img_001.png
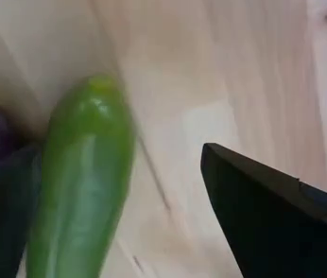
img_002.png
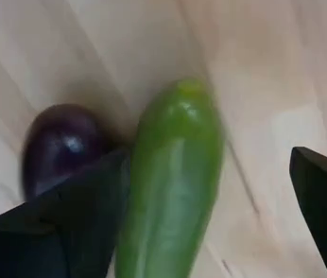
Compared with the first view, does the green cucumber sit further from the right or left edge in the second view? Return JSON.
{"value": "left"}

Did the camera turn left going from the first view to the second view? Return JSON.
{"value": "yes"}

